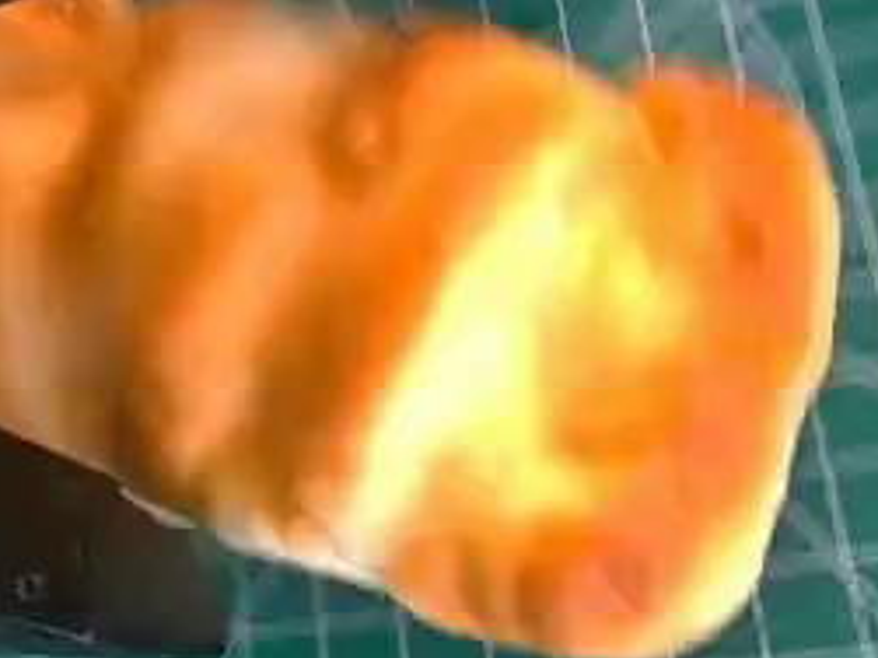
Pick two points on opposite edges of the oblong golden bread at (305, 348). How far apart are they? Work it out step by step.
Real span: about 5.4 cm
Opposite edges: (256, 554), (385, 24)
Apparent span = sqrt((385 - 256)^2 + (554 - 24)^2) = 545 px
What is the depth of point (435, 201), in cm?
12.4
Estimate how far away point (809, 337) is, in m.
0.118
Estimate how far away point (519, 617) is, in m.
0.120
